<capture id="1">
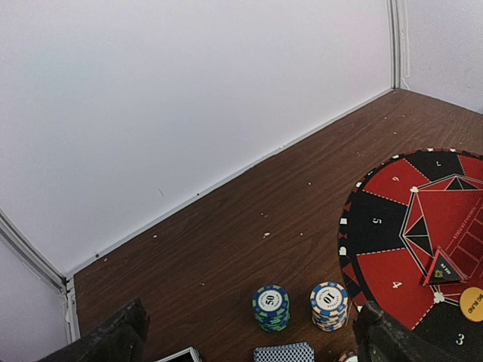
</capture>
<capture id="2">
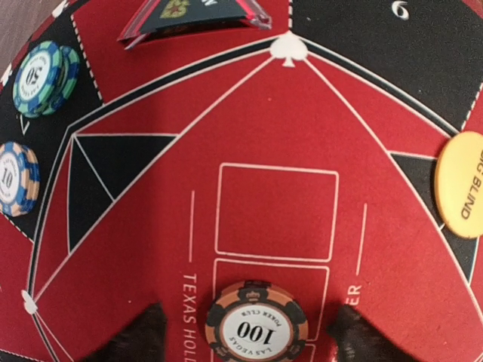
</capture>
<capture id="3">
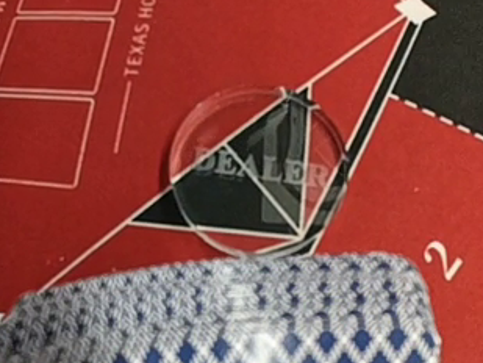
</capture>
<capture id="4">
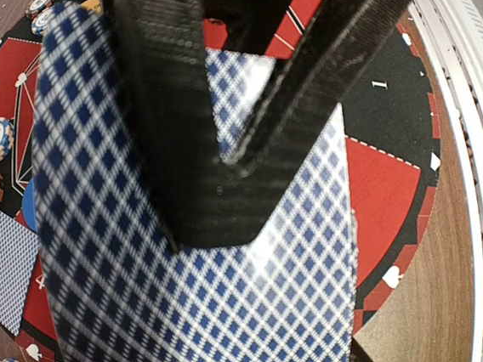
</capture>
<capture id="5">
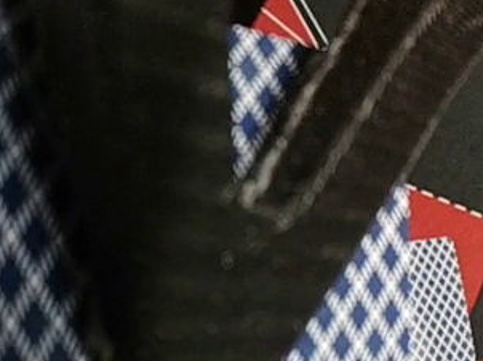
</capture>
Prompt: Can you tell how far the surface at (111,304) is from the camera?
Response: 3.9 cm.

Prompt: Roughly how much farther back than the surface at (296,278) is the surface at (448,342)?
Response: 13.6 cm.

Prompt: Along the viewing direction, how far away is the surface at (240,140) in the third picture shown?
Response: 18.2 cm.

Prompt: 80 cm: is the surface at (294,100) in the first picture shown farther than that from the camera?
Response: No.

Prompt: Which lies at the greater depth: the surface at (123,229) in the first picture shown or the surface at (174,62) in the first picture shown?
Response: The surface at (123,229) in the first picture shown.

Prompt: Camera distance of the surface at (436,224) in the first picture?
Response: 32.0 cm.

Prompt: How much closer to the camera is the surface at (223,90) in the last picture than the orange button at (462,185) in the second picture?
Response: 5.0 cm.

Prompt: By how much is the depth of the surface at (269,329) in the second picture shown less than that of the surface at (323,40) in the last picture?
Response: 15.1 cm.

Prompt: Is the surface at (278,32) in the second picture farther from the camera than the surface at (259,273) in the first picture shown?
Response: No.

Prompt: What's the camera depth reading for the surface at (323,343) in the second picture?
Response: 9.4 cm.

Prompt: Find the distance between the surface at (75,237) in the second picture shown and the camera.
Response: 10.3 cm.

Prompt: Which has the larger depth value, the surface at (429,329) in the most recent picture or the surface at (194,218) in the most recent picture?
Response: The surface at (429,329) in the most recent picture.

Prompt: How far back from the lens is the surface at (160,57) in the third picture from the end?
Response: 19.7 cm.

